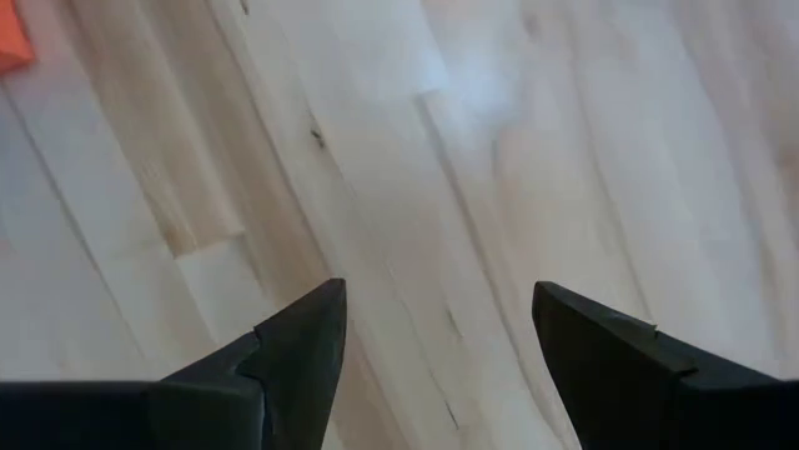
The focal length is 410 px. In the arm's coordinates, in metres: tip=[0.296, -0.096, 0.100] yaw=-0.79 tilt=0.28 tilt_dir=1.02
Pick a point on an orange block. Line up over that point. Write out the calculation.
Orange block: at (15, 45)
Where the gripper would land: (439, 247)
Error right in the image: about -0.212 m
Error up in the image: about 0.102 m
Image right, in the arm's axes = (cos(yaw), sin(yaw)) = (cos(-0.79), sin(-0.79)) = (0.704, -0.710)
Image up, in the arm's axes = (-sin(yaw), cos(yaw)) = (0.710, 0.704)
Move = error right * image right + error up * image up = -0.212 * (0.704, -0.710) + 0.102 * (0.710, 0.704) = (-0.077, 0.222) m
Goal = tip + move = (0.296, -0.096) + (-0.077, 0.222) = (0.219, 0.126) m
Distance to move = sqrt((-0.077)^2 + 0.222^2) = 0.235 m
Lined up already (within 0.02 m)? 0.235 >= 0.02, so no
